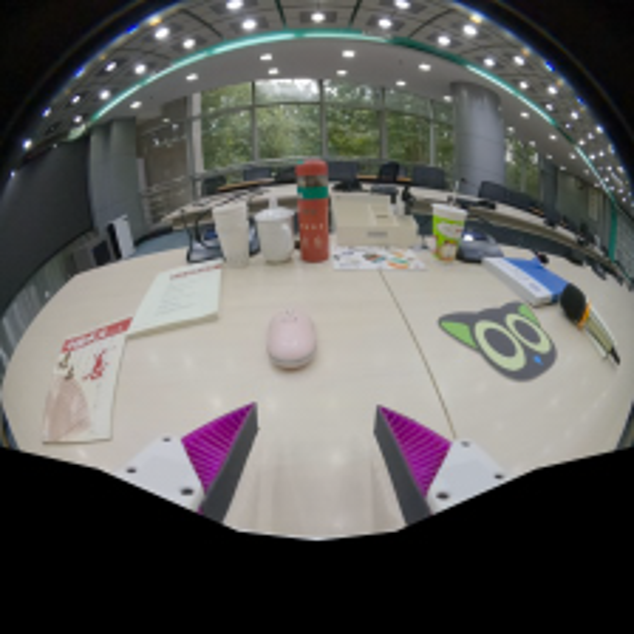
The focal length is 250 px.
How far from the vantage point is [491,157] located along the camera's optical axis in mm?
2541

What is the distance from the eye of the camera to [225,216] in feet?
1.498

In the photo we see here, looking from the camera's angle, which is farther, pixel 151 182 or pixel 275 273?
pixel 151 182

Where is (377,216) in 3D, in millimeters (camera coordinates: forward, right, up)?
(622, 164, 271)

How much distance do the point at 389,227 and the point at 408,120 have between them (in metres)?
5.618

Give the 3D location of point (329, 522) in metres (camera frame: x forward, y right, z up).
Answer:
(0.142, 0.010, -0.161)

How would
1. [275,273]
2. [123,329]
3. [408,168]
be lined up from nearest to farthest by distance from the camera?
[123,329]
[275,273]
[408,168]

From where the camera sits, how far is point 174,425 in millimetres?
213

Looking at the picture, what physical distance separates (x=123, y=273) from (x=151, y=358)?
1.717 ft

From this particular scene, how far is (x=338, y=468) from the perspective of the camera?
184mm

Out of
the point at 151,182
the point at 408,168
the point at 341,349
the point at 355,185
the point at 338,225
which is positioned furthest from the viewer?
the point at 408,168

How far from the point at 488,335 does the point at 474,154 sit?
168.10 inches

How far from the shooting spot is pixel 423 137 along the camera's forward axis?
13.555 feet

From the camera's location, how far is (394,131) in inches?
161.10

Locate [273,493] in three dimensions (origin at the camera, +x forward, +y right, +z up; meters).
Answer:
(0.164, -0.037, -0.148)

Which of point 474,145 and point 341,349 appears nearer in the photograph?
point 341,349

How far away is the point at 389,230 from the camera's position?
591 mm

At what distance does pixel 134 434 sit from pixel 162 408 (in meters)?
0.052

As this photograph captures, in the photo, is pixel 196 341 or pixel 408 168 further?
pixel 408 168

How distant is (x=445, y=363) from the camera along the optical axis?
27.7 cm

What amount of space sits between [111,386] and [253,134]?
5.379 meters

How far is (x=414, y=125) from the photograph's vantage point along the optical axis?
13.030ft

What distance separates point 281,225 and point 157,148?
556.2 centimetres
